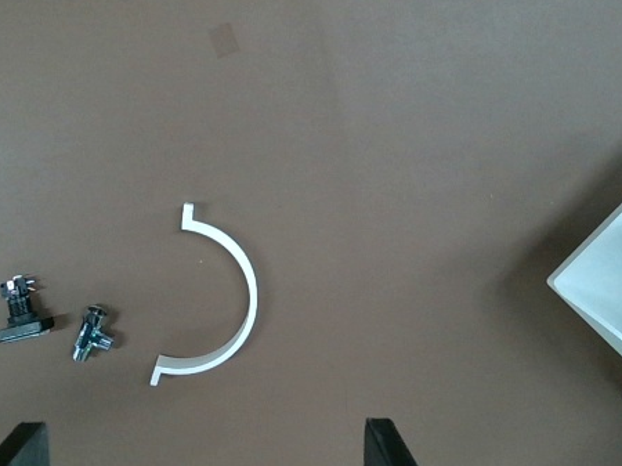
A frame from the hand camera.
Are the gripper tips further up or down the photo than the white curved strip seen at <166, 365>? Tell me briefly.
The gripper tips are further down in the photo.
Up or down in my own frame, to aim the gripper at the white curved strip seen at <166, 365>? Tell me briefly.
Move the gripper down.
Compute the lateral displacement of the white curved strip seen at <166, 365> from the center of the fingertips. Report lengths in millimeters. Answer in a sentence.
The horizontal offset in the image from the tool tip to the white curved strip seen at <166, 365> is 72 millimeters to the left.
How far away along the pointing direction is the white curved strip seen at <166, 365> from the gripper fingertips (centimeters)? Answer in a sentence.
Ignoring sideways offset, the white curved strip seen at <166, 365> is ahead of the fingertips along the approach axis by 39 centimeters.
